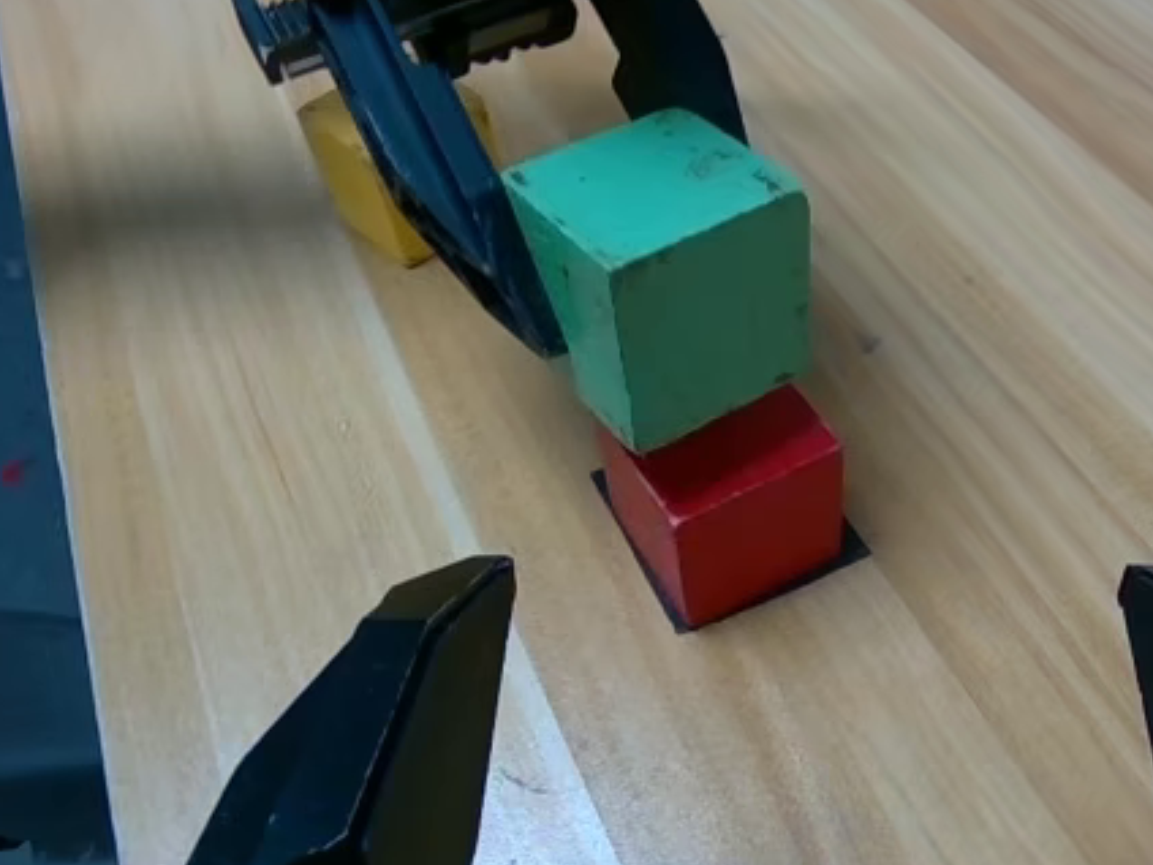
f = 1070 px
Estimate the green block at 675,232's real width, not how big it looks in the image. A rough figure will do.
5 centimetres
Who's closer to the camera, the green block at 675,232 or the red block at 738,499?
the green block
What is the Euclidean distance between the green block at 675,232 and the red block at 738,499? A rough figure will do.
6 centimetres
